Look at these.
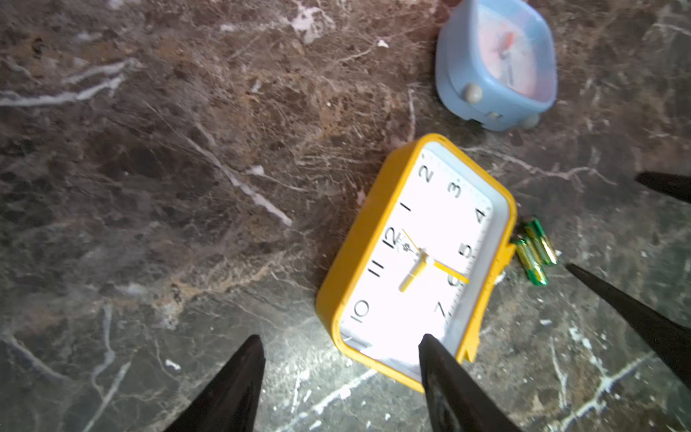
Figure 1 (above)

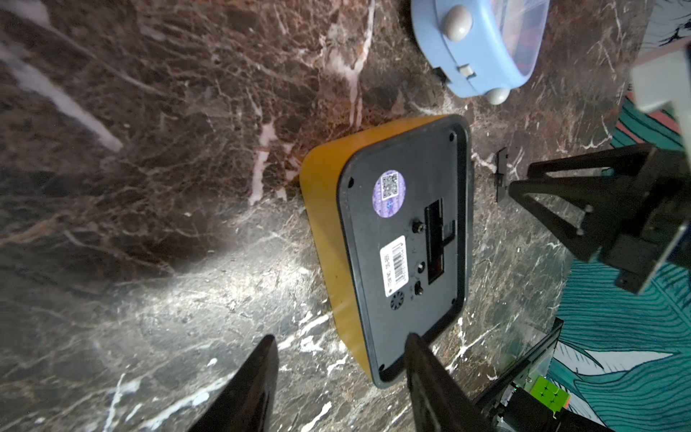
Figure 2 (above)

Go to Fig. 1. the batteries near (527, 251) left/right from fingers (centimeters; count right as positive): +17.5
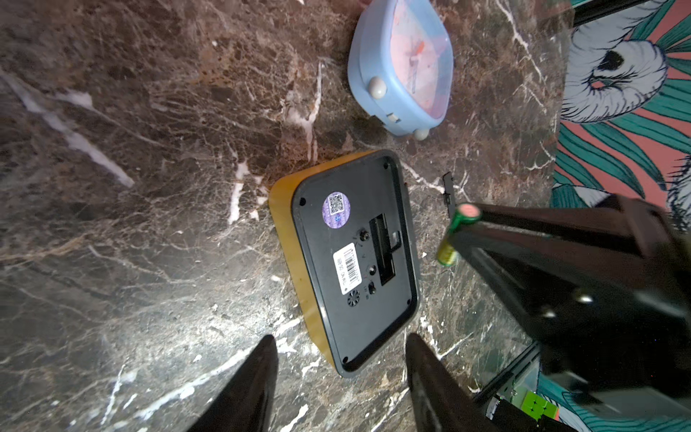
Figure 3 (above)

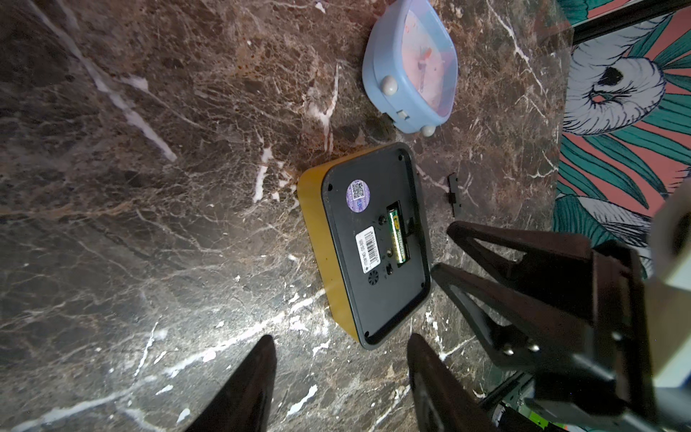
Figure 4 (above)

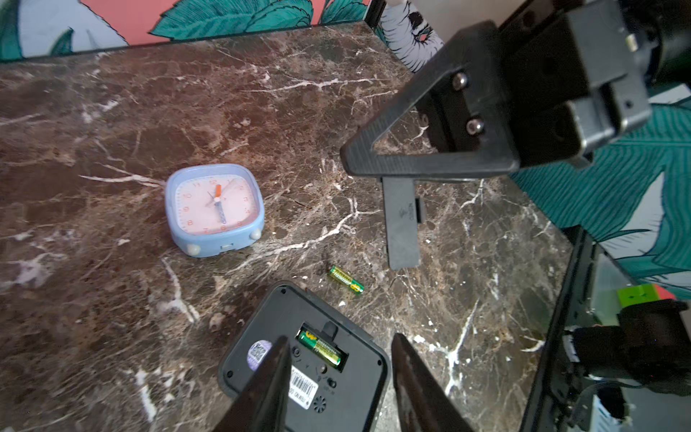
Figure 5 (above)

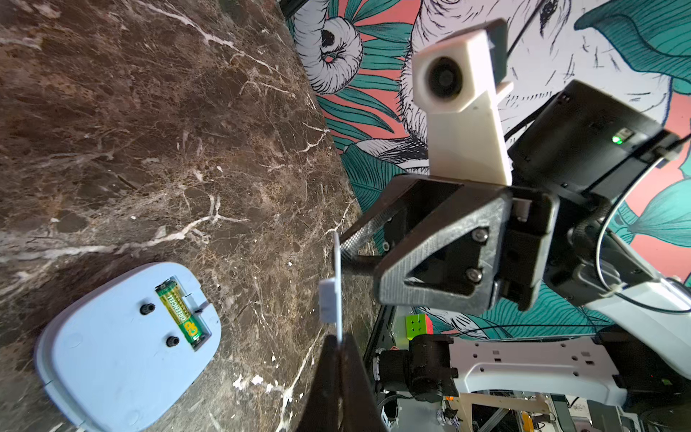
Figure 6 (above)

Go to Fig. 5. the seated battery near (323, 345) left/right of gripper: left
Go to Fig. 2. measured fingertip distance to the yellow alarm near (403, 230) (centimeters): 6.9
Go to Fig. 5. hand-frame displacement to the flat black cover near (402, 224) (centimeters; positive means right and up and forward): [+3.3, +2.4, +4.8]
